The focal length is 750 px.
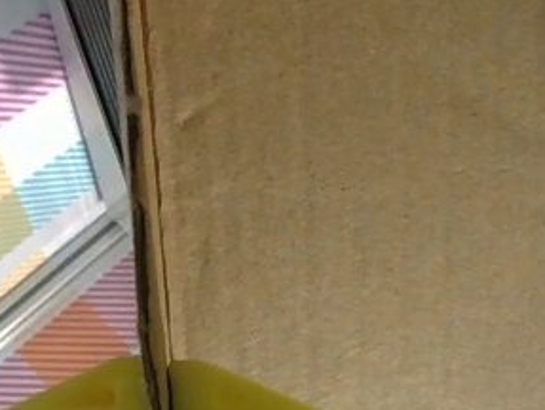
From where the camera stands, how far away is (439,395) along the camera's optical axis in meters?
0.18

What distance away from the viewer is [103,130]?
628mm

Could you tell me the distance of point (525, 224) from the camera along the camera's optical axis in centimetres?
16.7

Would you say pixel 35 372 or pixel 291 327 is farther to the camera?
pixel 35 372

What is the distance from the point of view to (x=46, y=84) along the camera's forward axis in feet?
1.95

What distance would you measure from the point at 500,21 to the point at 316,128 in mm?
40

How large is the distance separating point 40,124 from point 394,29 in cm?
53.2

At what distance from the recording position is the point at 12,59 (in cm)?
54.5

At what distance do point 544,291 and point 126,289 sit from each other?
2.238 ft

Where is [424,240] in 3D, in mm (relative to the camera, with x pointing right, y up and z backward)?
(31, -7, -164)

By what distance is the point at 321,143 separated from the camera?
150 mm

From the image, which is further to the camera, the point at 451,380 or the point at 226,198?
the point at 451,380

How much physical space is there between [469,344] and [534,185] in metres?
0.04

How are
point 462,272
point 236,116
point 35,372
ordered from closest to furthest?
point 236,116
point 462,272
point 35,372

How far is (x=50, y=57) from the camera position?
577 mm

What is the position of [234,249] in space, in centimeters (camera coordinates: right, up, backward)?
(-0.8, -0.9, -15.2)

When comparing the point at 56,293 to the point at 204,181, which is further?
the point at 56,293

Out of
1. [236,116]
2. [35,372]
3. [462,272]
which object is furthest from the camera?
[35,372]

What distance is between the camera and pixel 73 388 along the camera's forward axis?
3.23 inches

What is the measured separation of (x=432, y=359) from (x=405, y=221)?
1.31 inches

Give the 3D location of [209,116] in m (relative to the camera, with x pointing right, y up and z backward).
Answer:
(-0.012, 0.017, -0.142)

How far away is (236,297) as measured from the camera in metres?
0.15

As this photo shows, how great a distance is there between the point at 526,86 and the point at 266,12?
5.5 centimetres
